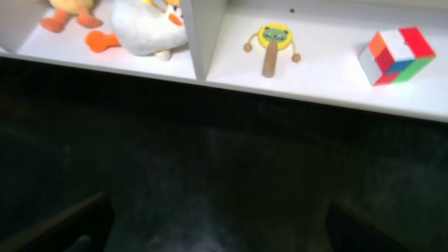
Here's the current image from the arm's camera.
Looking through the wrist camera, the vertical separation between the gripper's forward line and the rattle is 1.9cm up.
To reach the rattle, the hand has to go right.
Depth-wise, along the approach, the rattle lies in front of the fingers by 27.5cm.
